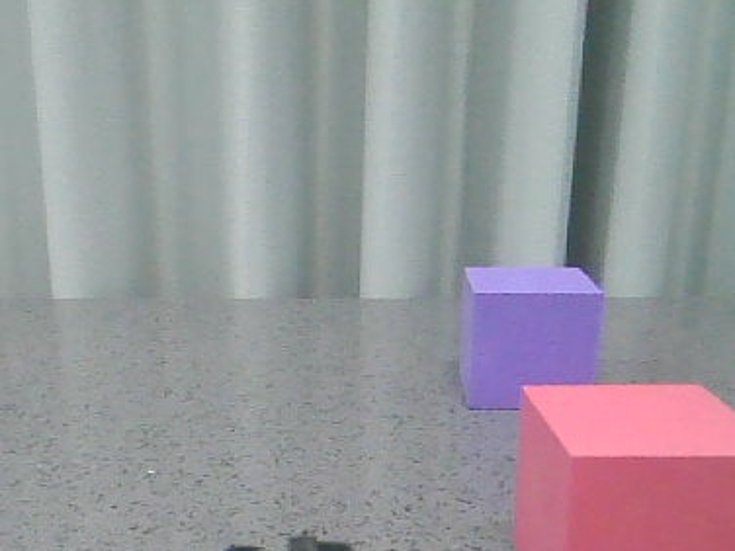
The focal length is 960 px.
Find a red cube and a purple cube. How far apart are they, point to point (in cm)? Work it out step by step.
Red cube: at (648, 487), depth ≈ 27.4 cm
Purple cube: at (530, 331), depth ≈ 46.3 cm
Difference across the image ≈ 5.8 cm
Depth difference = 46.3 − 27.4 = 18.9 cm
Distance = √(difference across the image² + depth difference²) = √(5.8² + 18.9²) = 19.8 cm
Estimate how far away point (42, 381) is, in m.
0.53
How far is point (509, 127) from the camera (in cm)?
67.9
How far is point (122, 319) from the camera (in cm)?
65.9
